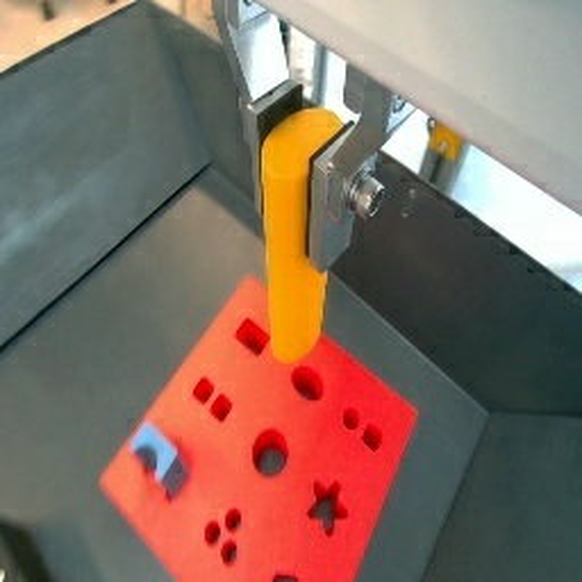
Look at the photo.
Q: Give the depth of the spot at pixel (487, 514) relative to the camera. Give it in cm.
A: 34.6cm
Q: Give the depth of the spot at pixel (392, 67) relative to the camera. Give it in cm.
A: 7.2cm
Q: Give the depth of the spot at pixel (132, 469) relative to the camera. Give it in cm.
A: 34.2cm
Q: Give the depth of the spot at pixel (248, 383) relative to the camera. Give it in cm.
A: 38.2cm
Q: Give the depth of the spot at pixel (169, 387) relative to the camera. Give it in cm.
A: 37.8cm
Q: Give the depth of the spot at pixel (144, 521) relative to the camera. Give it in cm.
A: 32.3cm
